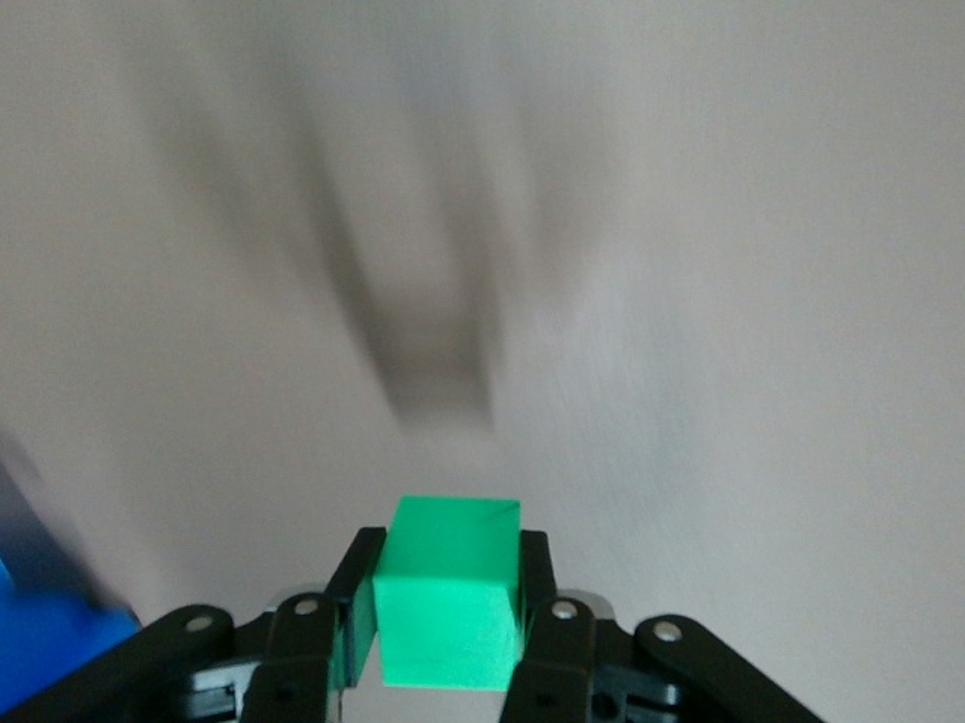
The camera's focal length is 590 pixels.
Could you tell me whether the green cube would fit into a gap 0.06 metres wide? (yes/no)
Answer:
yes
